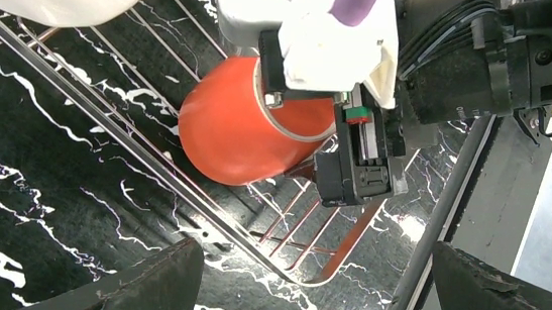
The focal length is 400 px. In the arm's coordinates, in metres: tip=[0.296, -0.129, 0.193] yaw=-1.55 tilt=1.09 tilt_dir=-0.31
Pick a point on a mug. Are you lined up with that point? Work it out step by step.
Mug: pixel (237, 131)
Spot straight below the gripper: (194, 248)
Error right in the picture: about -0.002 m
Error up in the picture: about 0.069 m
Picture right, in the arm's axes = (cos(yaw), sin(yaw)) = (cos(-1.55), sin(-1.55)) = (0.021, -1.000)
Picture up, in the arm's axes = (-sin(yaw), cos(yaw)) = (1.000, 0.021)
Move = error right * picture right + error up * picture up = -0.002 * (0.021, -1.000) + 0.069 * (1.000, 0.021) = (0.069, 0.003) m
Target = tip + move = (0.296, -0.129) + (0.069, 0.003) = (0.365, -0.126) m
Distance to move = sqrt(0.069^2 + 0.003^2) = 0.069 m
Lined up (within 0.02 m)? 0.069 >= 0.02, so no
